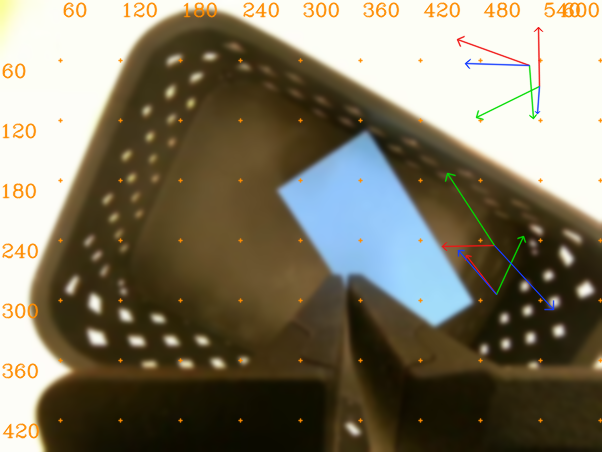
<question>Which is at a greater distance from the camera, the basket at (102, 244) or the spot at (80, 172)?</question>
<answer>The basket at (102, 244).</answer>
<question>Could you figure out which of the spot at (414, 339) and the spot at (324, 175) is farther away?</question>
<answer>Farther: the spot at (324, 175)</answer>
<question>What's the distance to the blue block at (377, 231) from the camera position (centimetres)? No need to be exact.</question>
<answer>The camera is 16 cm from the blue block at (377, 231).</answer>
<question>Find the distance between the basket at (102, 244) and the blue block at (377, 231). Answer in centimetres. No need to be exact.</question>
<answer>Around 13 cm, point to point.</answer>
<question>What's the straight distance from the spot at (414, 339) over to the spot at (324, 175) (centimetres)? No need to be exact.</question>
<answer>Roughly 11 cm.</answer>
